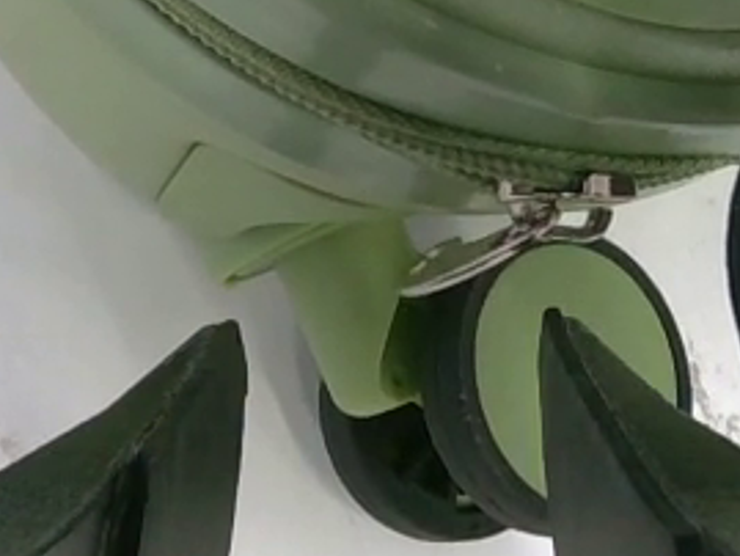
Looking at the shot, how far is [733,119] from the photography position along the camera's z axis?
10.1 cm

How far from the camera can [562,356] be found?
0.437ft

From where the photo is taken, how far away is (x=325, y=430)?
0.701 feet

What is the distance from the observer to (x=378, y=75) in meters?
0.101

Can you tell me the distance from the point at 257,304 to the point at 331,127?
0.115 metres

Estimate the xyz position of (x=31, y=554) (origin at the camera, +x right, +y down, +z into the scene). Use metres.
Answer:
(-0.023, 0.019, 0.075)

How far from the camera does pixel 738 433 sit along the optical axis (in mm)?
256

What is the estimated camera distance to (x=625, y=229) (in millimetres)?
257

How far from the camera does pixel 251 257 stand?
0.181m

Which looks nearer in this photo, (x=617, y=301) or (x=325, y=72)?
(x=325, y=72)

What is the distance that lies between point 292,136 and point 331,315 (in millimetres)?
71

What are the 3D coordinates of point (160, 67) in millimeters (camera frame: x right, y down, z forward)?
(-23, -23, 118)

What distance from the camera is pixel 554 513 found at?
0.141 metres

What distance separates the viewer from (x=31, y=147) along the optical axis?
0.705 feet

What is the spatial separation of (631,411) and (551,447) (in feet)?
0.111

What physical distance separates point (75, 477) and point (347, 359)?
3.67 inches

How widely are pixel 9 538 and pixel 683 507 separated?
5.1 cm

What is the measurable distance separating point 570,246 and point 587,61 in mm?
100

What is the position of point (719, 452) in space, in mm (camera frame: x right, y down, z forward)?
(32, 16, 98)
